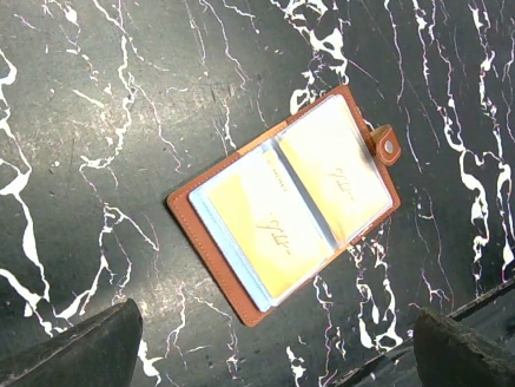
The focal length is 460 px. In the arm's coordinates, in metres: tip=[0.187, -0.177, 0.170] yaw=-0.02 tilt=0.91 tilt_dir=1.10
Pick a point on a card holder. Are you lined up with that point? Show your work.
Card holder: at (226, 263)
Spot straight below the gripper: (155, 267)
Error right in the picture ~ 0.045 m
Error up in the picture ~ 0.001 m
Picture right, in the arm's axes = (cos(yaw), sin(yaw)) = (cos(-0.02), sin(-0.02)) = (1.000, -0.020)
Picture up, in the arm's axes = (-sin(yaw), cos(yaw)) = (0.020, 1.000)
Move = error right * picture right + error up * picture up = 0.045 * (1.000, -0.020) + 0.001 * (0.020, 1.000) = (0.045, 0.000) m
Target = tip + move = (0.187, -0.177) + (0.045, 0.000) = (0.232, -0.177) m
Distance to move = sqrt(0.045**2 + 0.000**2) = 0.045 m
Lined up (within 0.02 m)? 0.045 >= 0.02, so no
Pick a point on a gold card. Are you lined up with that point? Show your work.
Gold card: at (258, 203)
Spot straight below the gripper: (155, 267)
Error right in the picture ~ 0.065 m
Error up in the picture ~ 0.039 m
Picture right, in the arm's axes = (cos(yaw), sin(yaw)) = (cos(-0.02), sin(-0.02)) = (1.000, -0.020)
Picture up, in the arm's axes = (-sin(yaw), cos(yaw)) = (0.020, 1.000)
Move = error right * picture right + error up * picture up = 0.065 * (1.000, -0.020) + 0.039 * (0.020, 1.000) = (0.066, 0.038) m
Target = tip + move = (0.187, -0.177) + (0.066, 0.038) = (0.253, -0.139) m
Distance to move = sqrt(0.066**2 + 0.038**2) = 0.076 m
Lined up (within 0.02 m)? 0.076 >= 0.02, so no
